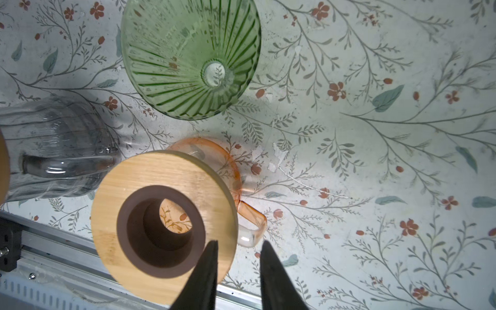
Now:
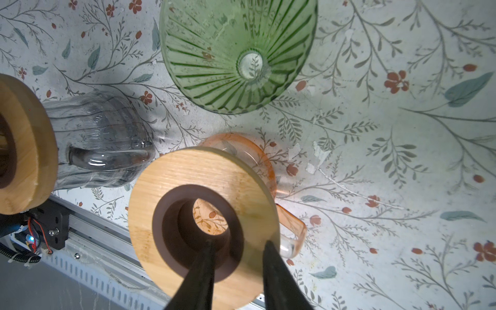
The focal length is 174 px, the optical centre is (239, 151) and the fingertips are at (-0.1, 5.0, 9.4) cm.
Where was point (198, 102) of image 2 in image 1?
[160, 109]
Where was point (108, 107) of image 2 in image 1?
[67, 113]
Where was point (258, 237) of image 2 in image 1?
[218, 228]
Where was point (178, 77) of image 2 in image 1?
[140, 85]
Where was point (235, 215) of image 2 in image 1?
[197, 211]
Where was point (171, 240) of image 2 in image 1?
[137, 242]
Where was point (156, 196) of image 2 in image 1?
[120, 198]
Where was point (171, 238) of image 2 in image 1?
[137, 240]
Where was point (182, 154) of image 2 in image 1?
[145, 157]
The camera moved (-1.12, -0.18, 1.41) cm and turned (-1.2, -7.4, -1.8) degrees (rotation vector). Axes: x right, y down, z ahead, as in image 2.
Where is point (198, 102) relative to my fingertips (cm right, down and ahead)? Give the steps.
Match in image 1: (160, 109)
Lens distortion: small
With the camera's turn undone = (160, 109) rotated by (1.2, 7.4, 1.8) degrees = (187, 105)
Disparity in x = 187 - 198 = -11 px
Pixels from centre = 187 - 239 = -52 px
Depth = (focal length * move right - pixels from centre * move ahead) / disparity = (174 * (-1.12) - (-52) * 1.41) / (-11) = (-194.88 - (-73.32)) / (-11) = -121.56 / (-11) = 11.1 cm
Right of the camera: about -2.6 cm
Down from the camera: about -2.9 cm
Offset = (right, down, depth) - fingertips = (-2.6, -2.9, 11.1) - (-0.1, 5.0, 9.4) = (-2.5, -7.9, 1.7) cm
Between the fingers? no
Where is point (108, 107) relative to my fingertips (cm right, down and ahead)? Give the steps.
Match in image 1: (67, 113)
Lens distortion: small
With the camera's turn undone = (67, 113) rotated by (1.2, 7.4, 1.8) degrees = (107, 109)
Disparity in y = 109 - 107 = 2 px, too small to triangulate
Depth by eye: about 18.2 cm
Right of the camera: about -13.7 cm
Down from the camera: about -4.2 cm
Offset = (right, down, depth) - fingertips = (-13.7, -4.2, 18.2) - (-0.1, 5.0, 9.4) = (-13.6, -9.2, 8.8) cm
Between the fingers? no
